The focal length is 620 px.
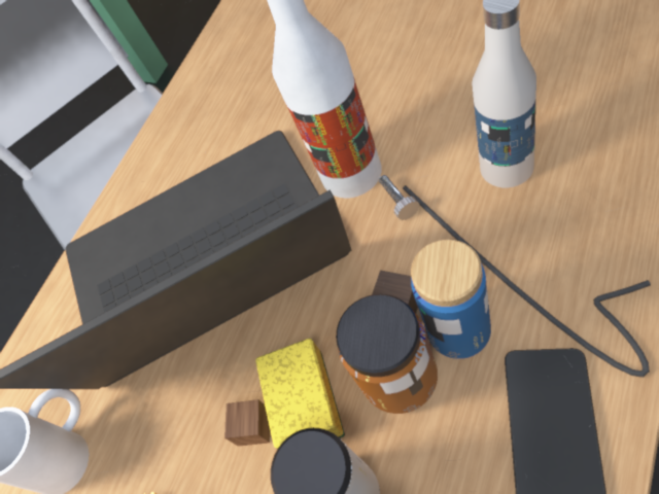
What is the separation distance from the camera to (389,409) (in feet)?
1.93

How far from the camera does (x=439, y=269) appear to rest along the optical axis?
0.52m

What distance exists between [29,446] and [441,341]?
400 mm

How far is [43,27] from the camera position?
4.741 ft

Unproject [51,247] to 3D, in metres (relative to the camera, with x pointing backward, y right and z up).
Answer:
(-2.133, -0.952, -0.002)

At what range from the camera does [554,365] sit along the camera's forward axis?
58.2 cm

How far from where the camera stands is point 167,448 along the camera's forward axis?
0.65 meters

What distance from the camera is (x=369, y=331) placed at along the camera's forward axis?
527mm

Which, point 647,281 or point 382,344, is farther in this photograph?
point 647,281

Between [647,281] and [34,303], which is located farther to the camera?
[34,303]

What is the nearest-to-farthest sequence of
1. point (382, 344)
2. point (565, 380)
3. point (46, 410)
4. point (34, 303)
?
point (382, 344), point (565, 380), point (46, 410), point (34, 303)

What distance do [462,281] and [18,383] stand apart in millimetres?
390

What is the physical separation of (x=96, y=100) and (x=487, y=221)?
217.4cm

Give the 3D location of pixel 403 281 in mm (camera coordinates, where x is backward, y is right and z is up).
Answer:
(-630, 75, -35)

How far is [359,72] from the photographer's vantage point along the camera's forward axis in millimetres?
854

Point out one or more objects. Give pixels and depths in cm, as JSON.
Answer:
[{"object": "block", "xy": [246, 423], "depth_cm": 60.5}, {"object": "jar", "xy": [452, 297], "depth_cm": 50.4}]

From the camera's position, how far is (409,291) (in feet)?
2.04

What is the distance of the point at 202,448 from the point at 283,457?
0.603 feet
